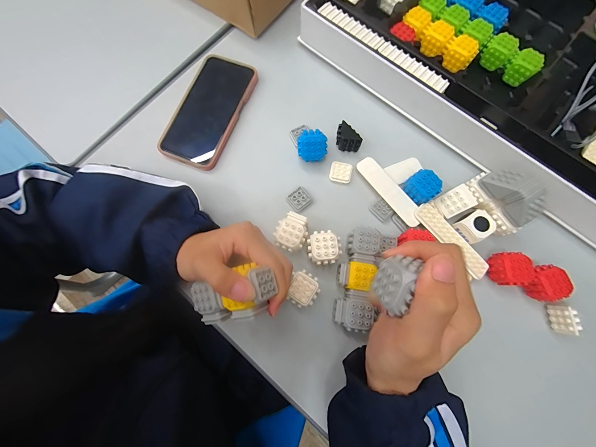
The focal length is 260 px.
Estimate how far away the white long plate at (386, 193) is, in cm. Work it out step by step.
Edge pixels: (361, 160), (419, 223)
Actual size across the line of sight ≈ 10.8 cm
Apparent size = √((419 − 361)² + (223 − 160)²) = 86 px
Distance from the camera = focal length × actual size / apparent size = 260 × 10.8 / 86 = 32.7 cm
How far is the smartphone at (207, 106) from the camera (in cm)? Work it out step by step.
Edge pixels: (233, 60), (182, 162)
Actual size across the line of sight ≈ 16.2 cm
Apparent size = √((233 − 182)² + (162 − 60)²) = 114 px
Distance from the camera = focal length × actual size / apparent size = 260 × 16.2 / 114 = 36.9 cm
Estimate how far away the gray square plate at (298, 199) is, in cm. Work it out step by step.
Edge pixels: (290, 206), (308, 192)
Actual size across the line of sight ≈ 3.0 cm
Apparent size = √((308 − 290)² + (206 − 192)²) = 23 px
Distance from the camera = focal length × actual size / apparent size = 260 × 3.0 / 23 = 33.9 cm
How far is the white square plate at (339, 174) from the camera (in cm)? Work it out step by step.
Edge pixels: (329, 170), (351, 175)
Actual size across the line of sight ≈ 2.9 cm
Apparent size = √((351 − 329)² + (175 − 170)²) = 23 px
Distance from the camera = focal length × actual size / apparent size = 260 × 2.9 / 23 = 32.8 cm
